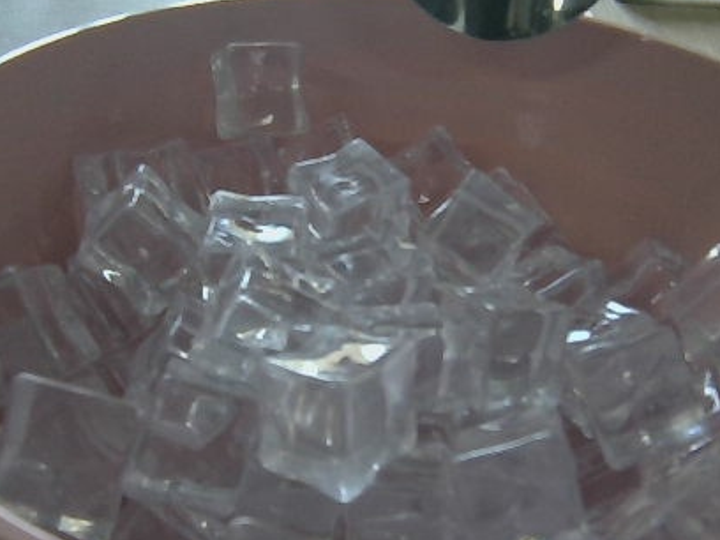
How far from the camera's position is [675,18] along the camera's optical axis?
473 mm

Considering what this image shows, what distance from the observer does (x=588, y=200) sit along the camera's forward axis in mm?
230

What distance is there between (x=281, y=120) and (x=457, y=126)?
0.051 meters

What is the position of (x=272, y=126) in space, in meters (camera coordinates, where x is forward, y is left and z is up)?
(0.233, 0.024, 0.040)

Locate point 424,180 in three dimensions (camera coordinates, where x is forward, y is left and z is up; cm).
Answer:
(24.0, -1.9, 2.6)

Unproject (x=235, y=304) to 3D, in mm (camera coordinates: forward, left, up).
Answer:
(160, 24, -7)

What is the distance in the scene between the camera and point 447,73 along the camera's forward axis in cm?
24.0

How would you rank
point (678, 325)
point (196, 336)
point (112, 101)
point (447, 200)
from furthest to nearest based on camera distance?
point (447, 200) → point (112, 101) → point (678, 325) → point (196, 336)

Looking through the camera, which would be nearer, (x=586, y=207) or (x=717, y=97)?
(x=717, y=97)

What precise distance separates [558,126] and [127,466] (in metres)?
0.152

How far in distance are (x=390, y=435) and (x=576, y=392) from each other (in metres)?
0.042

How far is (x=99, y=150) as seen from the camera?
207 millimetres

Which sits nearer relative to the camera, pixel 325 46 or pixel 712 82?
pixel 712 82

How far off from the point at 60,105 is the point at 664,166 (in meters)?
0.152

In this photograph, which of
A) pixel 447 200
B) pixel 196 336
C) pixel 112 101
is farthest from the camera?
pixel 447 200

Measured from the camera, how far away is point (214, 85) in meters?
0.228

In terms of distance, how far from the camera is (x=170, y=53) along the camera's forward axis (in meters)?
0.220

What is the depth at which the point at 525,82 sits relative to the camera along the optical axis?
233 mm

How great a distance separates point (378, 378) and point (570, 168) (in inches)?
4.48

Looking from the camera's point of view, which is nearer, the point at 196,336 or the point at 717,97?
the point at 196,336

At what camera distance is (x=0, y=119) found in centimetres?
18.4

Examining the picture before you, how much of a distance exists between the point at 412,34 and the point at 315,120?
37 millimetres

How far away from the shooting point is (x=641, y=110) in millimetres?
220
